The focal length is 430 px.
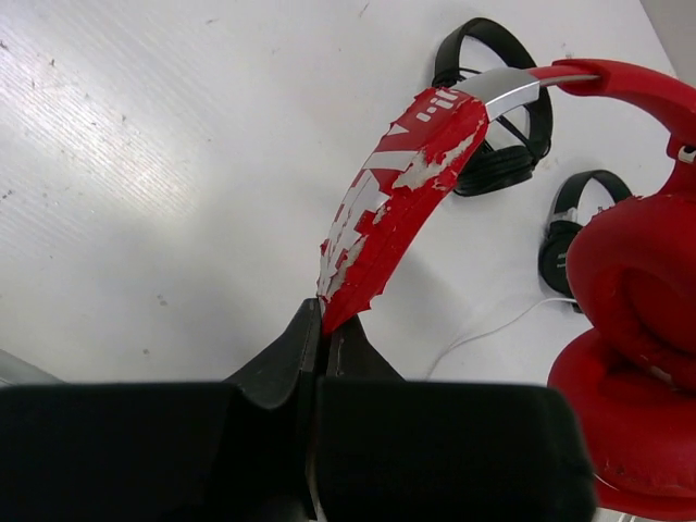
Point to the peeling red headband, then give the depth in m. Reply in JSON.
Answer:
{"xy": [402, 196], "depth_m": 0.102}

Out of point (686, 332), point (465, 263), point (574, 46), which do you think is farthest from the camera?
point (574, 46)

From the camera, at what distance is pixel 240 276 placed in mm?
343

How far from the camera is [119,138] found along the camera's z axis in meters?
0.30

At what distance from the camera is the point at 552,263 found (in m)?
0.47

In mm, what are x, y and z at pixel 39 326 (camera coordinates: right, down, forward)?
(-209, 42, 287)

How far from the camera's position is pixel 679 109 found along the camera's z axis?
0.12m

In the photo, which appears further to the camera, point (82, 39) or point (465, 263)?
point (465, 263)

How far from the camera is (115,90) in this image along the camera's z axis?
292 mm

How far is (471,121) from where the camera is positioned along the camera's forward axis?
101 mm

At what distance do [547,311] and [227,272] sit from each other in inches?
14.81

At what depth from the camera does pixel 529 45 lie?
45.5 cm

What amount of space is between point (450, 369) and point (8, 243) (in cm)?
39.3

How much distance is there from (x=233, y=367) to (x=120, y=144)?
0.19m

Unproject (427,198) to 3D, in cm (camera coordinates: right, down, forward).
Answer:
(1.9, -1.6, 10.4)

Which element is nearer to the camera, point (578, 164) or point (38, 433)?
point (38, 433)

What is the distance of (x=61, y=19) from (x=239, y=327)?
0.24m

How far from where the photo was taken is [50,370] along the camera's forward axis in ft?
0.96
